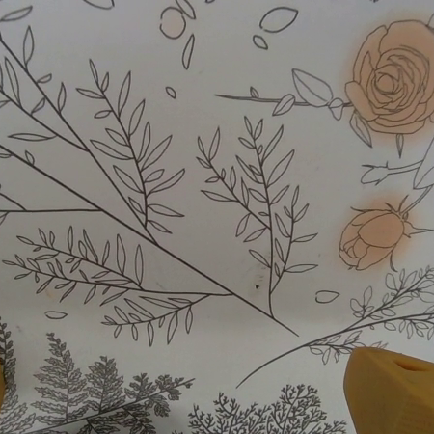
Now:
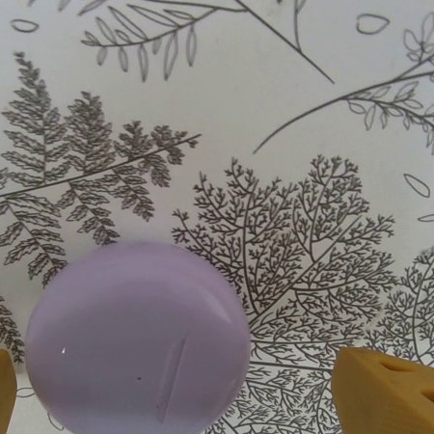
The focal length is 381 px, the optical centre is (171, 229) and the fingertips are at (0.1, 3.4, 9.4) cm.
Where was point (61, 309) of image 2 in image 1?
out of view
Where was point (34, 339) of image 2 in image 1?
out of view
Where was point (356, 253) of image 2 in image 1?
out of view
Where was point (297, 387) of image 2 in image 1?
out of view
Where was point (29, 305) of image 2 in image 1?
out of view
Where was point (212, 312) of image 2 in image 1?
out of view
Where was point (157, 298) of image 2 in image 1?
out of view
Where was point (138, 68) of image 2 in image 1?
[146, 338]
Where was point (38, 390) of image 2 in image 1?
out of view
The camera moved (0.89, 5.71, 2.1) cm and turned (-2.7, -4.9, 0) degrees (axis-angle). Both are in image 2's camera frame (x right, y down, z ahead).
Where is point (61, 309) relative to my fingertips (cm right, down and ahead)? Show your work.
Same point in image 1: out of view, so can't triangulate
Depth by eye ≈ 7.7 cm
Right of the camera = (x - centre x) · depth / focal length = (61 - 171) · 7.7 / 381 = -2.2 cm
Down from the camera = (y - centre y) · depth / focal length = (309 - 229) · 7.7 / 381 = 1.6 cm
Offset = (right, down, depth) - fingertips = (-2.2, 1.6, 7.7) - (0.1, 3.4, 9.4) = (-2.3, -1.8, -1.7) cm
Would the fingertips close on that exact spot? no
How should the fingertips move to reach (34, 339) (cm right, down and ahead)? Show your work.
Same point in image 1: out of view, so can't triangulate
Depth by eye ≈ 7.8 cm
Right of the camera = (x - centre x) · depth / focal length = (34 - 171) · 7.8 / 381 = -2.8 cm
Down from the camera = (y - centre y) · depth / focal length = (339 - 229) · 7.8 / 381 = 2.3 cm
Offset = (right, down, depth) - fingertips = (-2.8, 2.3, 7.8) - (0.1, 3.4, 9.4) = (-2.9, -1.1, -1.6) cm
Would the fingertips close on that exact spot? maybe
